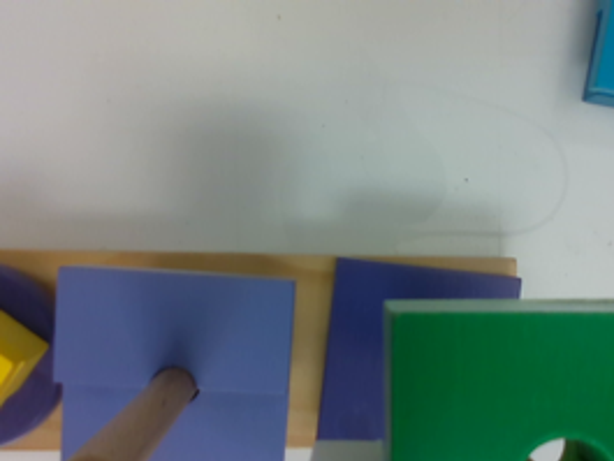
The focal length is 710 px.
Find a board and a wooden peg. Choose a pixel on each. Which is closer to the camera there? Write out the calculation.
Board: at (309, 348), depth ~ 30.9 cm
Wooden peg: at (121, 445), depth ~ 15.9 cm
Depths: 15.9 < 30.9
Closer: wooden peg
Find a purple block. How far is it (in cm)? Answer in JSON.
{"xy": [360, 348], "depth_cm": 29.9}
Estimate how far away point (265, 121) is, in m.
0.322
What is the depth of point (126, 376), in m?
0.235
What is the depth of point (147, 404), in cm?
19.2
